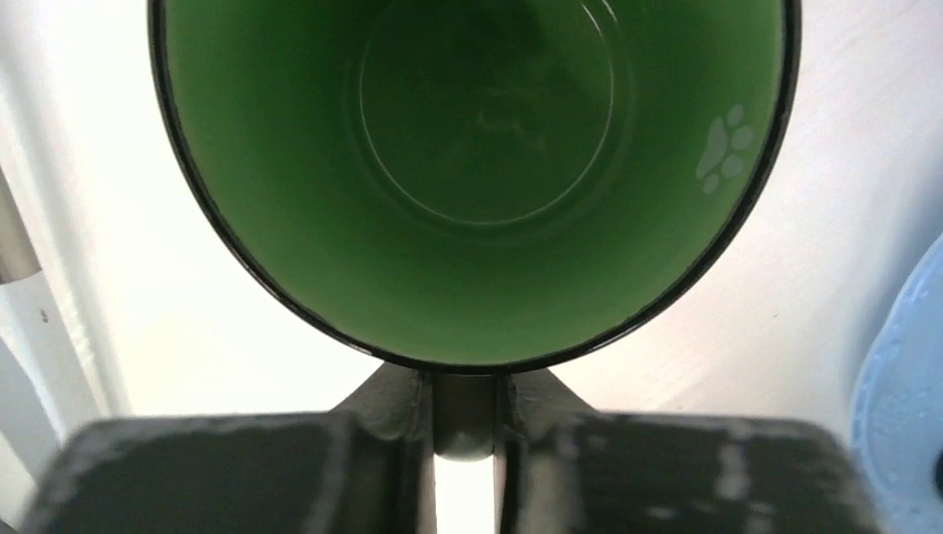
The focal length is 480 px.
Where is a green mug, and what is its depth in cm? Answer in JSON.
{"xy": [476, 166], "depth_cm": 16.9}
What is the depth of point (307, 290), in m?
0.09
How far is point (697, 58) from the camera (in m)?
0.10
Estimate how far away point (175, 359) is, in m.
0.22
